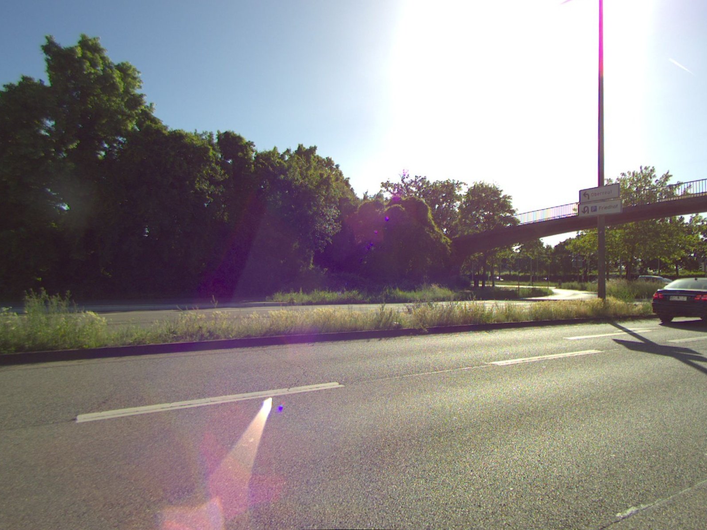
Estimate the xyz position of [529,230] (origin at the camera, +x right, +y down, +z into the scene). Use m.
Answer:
(14.86, -2.78, 36.81)

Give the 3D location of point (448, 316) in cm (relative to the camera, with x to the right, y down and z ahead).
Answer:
(259, 137, 1185)

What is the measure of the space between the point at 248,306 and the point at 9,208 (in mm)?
14354

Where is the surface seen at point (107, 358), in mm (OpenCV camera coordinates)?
(-4137, 1519, 7308)

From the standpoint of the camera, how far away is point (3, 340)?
24.2 ft

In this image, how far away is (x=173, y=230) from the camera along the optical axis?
24.5 metres

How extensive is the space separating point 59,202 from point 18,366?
76.4ft

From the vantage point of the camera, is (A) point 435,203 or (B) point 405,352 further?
(A) point 435,203

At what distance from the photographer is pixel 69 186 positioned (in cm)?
2237

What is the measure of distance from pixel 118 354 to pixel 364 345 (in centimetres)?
481

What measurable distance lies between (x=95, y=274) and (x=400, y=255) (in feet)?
72.0

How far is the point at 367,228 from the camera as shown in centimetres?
3520

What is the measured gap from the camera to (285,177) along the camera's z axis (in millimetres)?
30900

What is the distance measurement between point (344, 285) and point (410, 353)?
23.9 m

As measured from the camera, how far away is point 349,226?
44893 mm

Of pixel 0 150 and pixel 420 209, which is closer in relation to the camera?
pixel 0 150

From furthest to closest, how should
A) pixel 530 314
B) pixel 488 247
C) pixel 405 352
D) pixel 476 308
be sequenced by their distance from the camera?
pixel 488 247 > pixel 530 314 > pixel 476 308 > pixel 405 352

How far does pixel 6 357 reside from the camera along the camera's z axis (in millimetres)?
6885

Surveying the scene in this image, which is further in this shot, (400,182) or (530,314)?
(400,182)

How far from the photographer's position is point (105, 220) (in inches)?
893

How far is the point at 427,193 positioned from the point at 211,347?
50.9 meters

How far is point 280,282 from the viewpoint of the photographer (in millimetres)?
31820

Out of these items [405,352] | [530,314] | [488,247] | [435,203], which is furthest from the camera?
[435,203]
